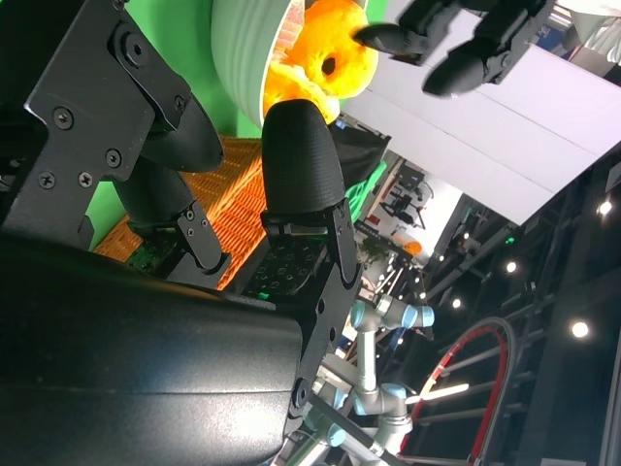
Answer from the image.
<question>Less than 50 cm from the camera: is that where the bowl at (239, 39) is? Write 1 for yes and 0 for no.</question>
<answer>1</answer>
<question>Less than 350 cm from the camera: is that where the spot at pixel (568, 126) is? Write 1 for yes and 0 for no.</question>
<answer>1</answer>
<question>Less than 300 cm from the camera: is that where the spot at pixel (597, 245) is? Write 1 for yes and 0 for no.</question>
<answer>0</answer>
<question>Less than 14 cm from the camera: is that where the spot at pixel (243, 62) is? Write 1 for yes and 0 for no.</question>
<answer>0</answer>
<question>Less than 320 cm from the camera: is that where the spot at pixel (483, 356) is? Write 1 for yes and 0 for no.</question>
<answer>0</answer>
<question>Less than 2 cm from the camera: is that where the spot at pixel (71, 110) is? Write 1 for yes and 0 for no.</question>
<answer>0</answer>
